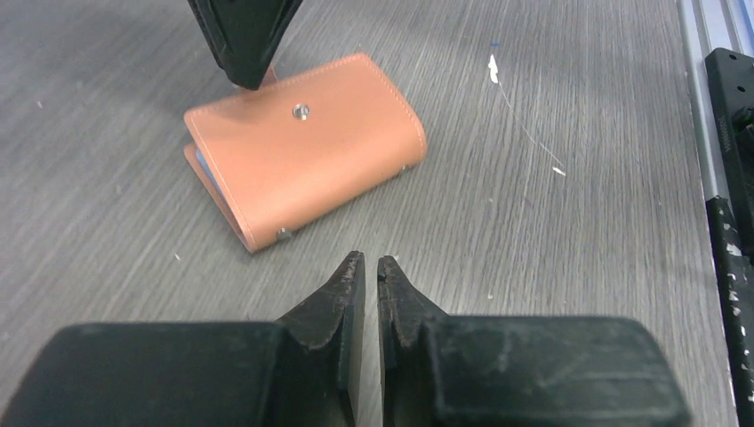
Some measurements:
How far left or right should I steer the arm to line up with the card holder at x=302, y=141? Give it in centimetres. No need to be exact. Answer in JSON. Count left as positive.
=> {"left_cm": 3}
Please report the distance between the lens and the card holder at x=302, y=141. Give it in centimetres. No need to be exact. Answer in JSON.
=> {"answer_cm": 19}
